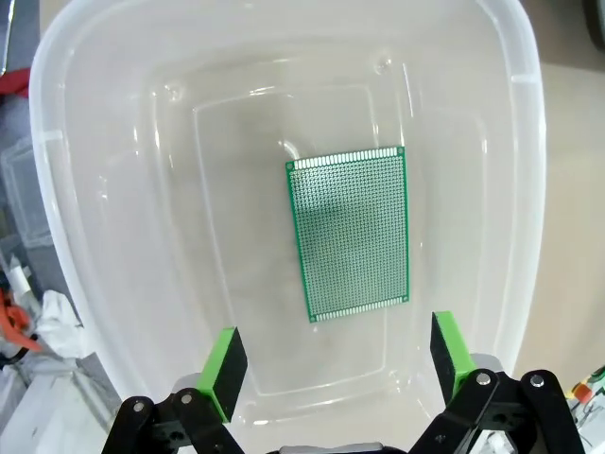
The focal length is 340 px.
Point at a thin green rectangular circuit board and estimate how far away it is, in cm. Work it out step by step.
Position in the image: (347, 196)
Edges: (297, 242), (407, 226)
Apparent size = √((407 - 297)² + (242 - 226)²) = 111 px
Real size ≈ 8.1 cm
Depth = focal length × real size / apparent size = 340 × 8.1 / 111 = 24.8 cm
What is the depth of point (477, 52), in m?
0.140
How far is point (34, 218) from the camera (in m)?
1.084
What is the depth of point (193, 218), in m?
0.217
